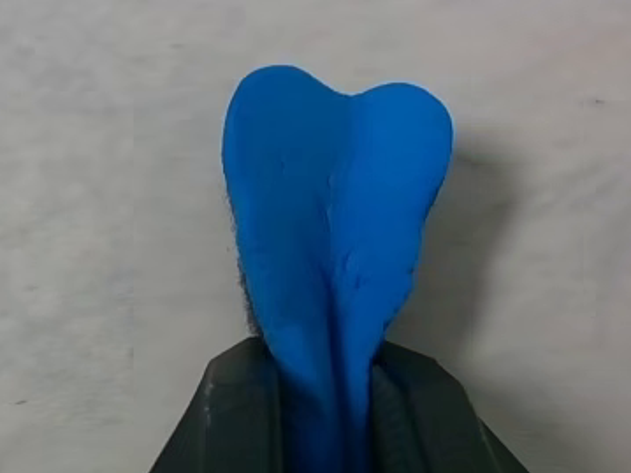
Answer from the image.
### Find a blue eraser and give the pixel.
(334, 218)

